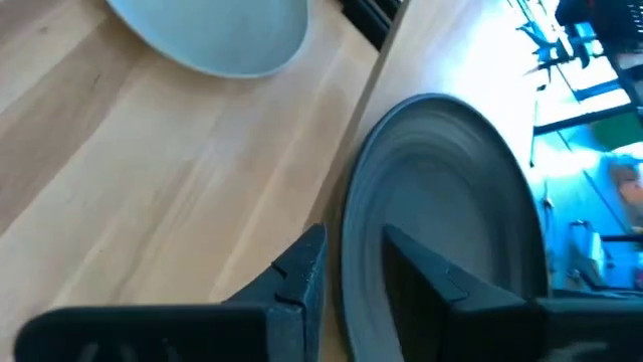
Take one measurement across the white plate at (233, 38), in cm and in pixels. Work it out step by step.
True size ≈ 15.0 cm
Edges: (144, 38), (303, 38)
Size in the image = 303 - 144 = 159 px
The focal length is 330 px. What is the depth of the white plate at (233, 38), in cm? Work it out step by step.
Depth = focal length · true size / size in the image = 330 · 15.0 / 159 = 31.1 cm
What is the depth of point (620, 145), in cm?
368.4
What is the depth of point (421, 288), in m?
0.073
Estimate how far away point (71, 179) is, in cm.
22.2
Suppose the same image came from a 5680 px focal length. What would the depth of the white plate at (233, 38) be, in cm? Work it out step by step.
Depth = focal length · true size / size in the image = 5680 · 15.0 / 159 = 535.8 cm
